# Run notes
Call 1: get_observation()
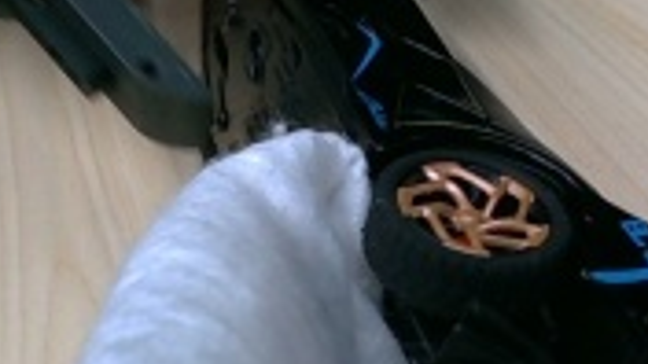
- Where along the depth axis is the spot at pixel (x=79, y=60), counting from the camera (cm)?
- 15 cm
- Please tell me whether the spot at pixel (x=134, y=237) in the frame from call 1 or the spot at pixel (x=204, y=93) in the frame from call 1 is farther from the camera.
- the spot at pixel (x=134, y=237) in the frame from call 1
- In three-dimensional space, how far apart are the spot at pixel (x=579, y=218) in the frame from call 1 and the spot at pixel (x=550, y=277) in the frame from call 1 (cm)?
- 1 cm
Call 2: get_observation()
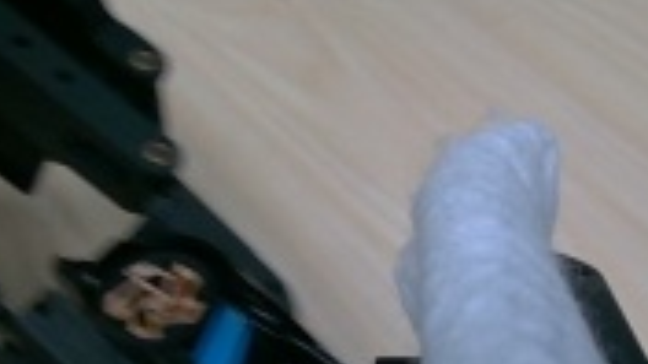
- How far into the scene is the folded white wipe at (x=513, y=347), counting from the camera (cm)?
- 8 cm
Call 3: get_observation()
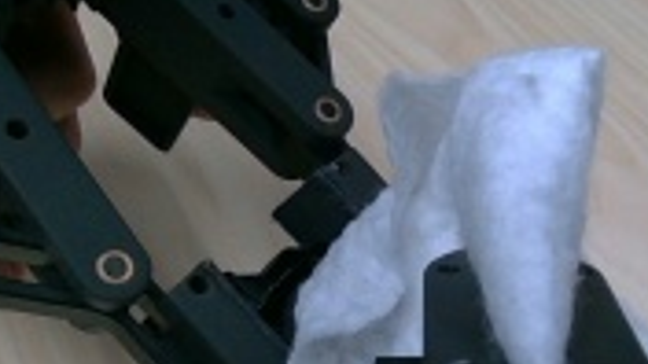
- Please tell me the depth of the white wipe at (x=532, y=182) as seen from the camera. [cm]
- 9 cm
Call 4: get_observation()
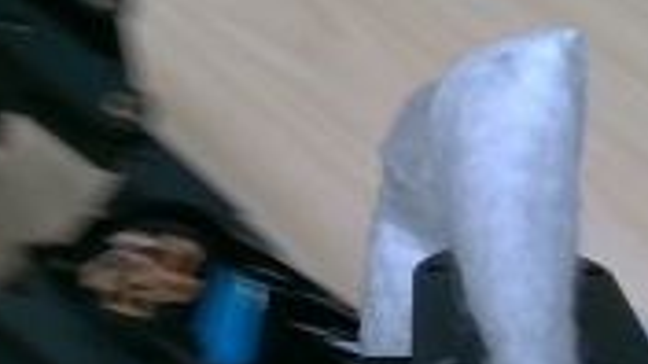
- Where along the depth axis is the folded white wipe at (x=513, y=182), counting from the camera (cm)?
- 9 cm
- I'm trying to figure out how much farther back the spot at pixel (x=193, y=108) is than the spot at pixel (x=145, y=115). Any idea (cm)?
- 11 cm
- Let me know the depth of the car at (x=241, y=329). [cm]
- 12 cm
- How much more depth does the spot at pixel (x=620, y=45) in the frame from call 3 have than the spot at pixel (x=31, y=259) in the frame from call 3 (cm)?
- 15 cm
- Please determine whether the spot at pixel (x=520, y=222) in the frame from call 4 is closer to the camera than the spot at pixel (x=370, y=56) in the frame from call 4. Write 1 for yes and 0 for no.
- 1
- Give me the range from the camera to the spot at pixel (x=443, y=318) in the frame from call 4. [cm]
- 9 cm
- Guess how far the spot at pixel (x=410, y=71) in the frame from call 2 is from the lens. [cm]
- 31 cm
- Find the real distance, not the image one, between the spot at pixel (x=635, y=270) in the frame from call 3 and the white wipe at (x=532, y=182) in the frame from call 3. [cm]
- 13 cm
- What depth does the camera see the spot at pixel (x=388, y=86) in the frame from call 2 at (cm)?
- 30 cm
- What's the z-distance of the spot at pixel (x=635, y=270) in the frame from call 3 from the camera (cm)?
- 20 cm
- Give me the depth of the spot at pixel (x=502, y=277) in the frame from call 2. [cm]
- 8 cm
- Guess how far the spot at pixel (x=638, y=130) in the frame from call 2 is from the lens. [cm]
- 28 cm
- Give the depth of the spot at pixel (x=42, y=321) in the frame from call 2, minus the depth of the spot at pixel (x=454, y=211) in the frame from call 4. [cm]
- 5 cm
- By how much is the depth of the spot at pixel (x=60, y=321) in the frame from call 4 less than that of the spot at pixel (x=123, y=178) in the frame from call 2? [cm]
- 4 cm
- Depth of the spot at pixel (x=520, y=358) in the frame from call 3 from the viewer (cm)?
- 8 cm
